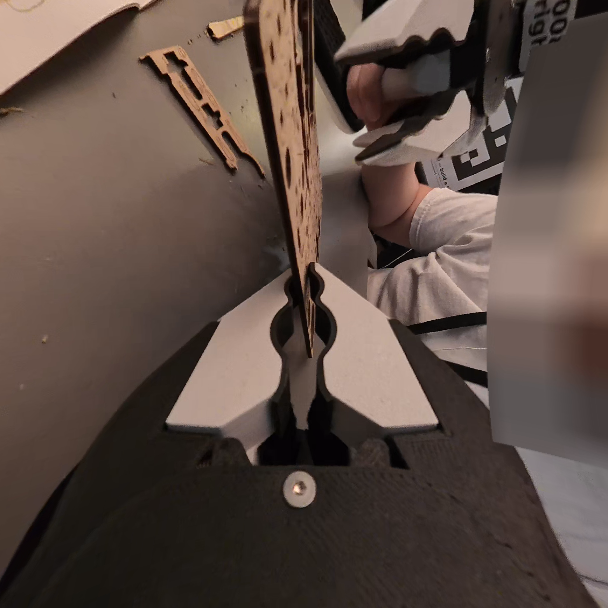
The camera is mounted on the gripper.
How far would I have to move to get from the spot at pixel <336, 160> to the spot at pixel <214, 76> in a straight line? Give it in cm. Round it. approx 18 centimeters
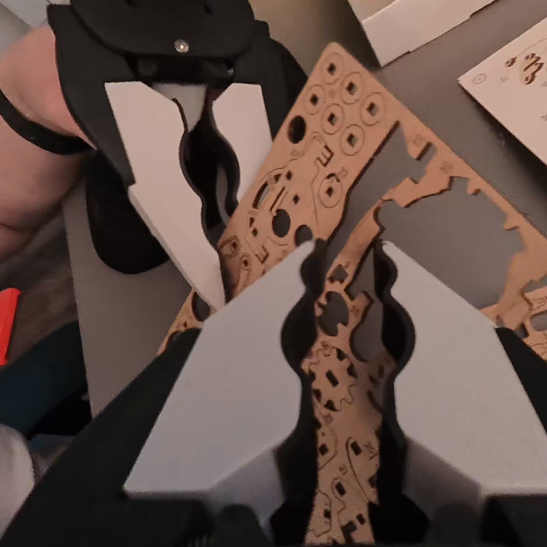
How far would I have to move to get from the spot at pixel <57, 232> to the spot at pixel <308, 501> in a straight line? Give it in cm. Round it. approx 192 centimeters
